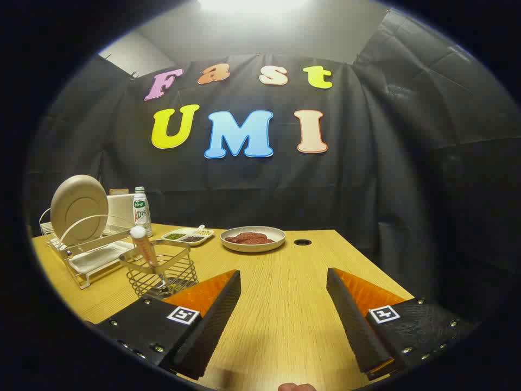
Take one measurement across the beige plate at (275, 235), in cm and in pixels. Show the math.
True span ≈ 20.3 cm
Opposite edges: (220, 239), (285, 239)
Apparent span = 285 - 220 = 65 px
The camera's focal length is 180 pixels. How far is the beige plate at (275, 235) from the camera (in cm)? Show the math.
Depth = focal length * true span / apparent span = 180 * 20.3 / 65 = 56.2 cm
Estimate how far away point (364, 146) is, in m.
0.833
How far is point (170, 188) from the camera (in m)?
0.768
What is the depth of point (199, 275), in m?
0.292
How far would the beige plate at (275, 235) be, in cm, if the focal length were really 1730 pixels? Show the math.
Depth = focal length * true span / apparent span = 1730 * 20.3 / 65 = 540.3 cm
